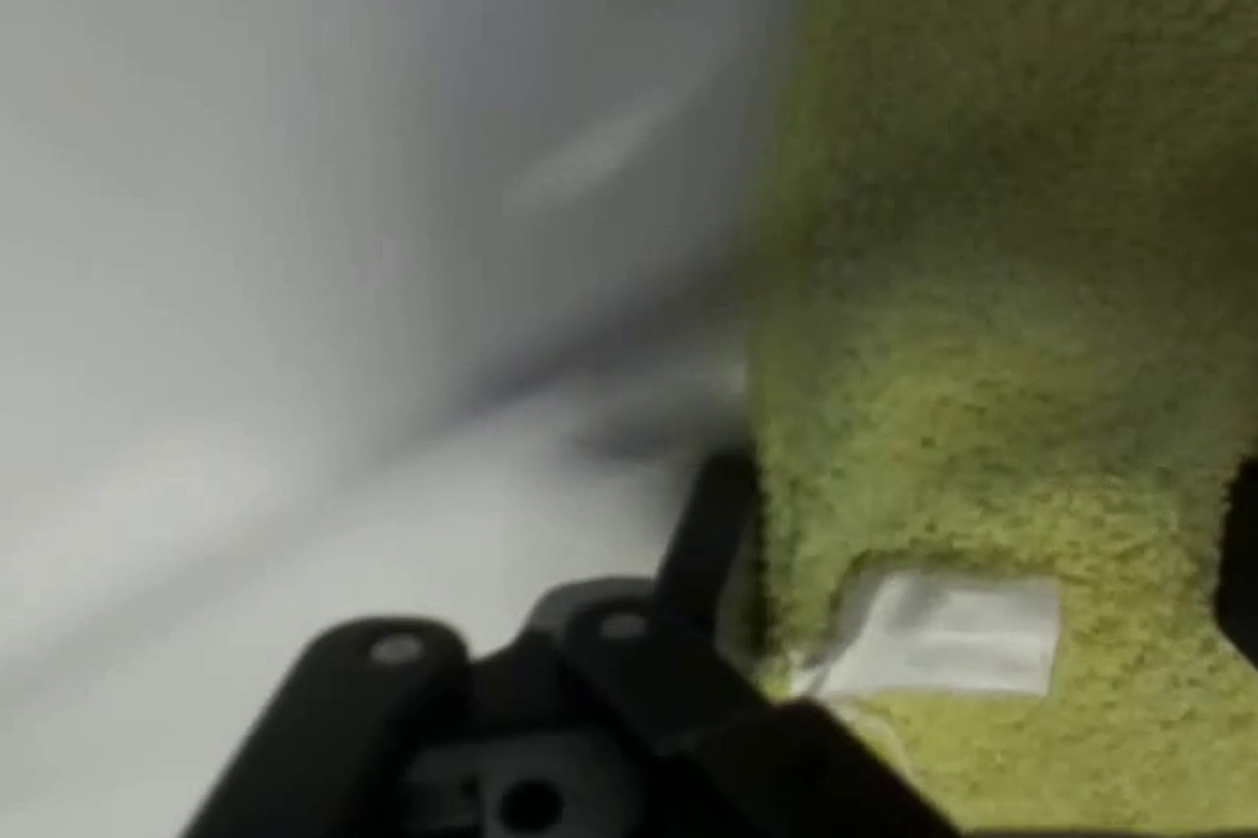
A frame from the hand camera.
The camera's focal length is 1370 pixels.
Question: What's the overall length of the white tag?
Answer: ~0.027 metres.

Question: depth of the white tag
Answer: ~0.153 metres.

